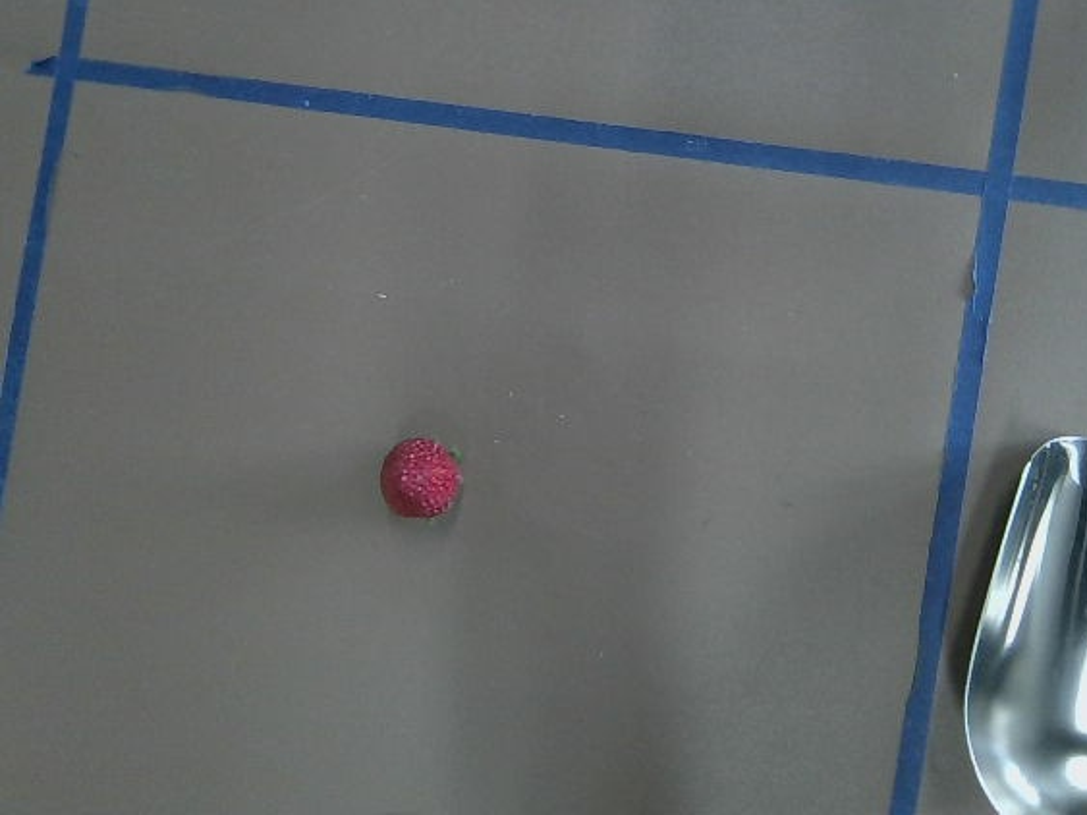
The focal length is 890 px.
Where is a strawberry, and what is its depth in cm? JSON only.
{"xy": [421, 477], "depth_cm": 34.5}
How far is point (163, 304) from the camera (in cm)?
38.5
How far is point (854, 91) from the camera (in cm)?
36.0
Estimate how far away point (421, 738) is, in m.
0.368
